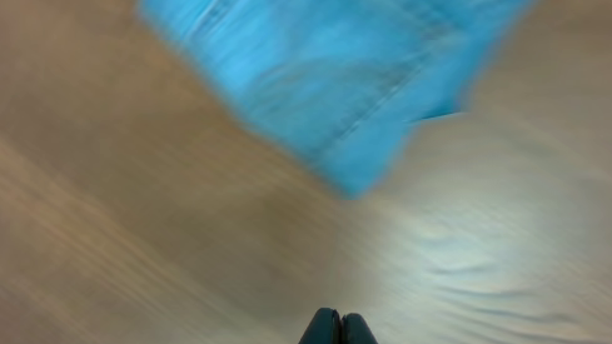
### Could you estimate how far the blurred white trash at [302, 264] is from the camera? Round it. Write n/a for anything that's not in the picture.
n/a

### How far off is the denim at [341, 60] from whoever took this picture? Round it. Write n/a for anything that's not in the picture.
Somewhere near 11in.

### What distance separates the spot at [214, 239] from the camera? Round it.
11in.

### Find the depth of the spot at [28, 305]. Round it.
That's 12in.

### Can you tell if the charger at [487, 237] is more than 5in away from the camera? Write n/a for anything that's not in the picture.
n/a

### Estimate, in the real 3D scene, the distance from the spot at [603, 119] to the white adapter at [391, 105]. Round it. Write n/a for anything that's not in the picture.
n/a

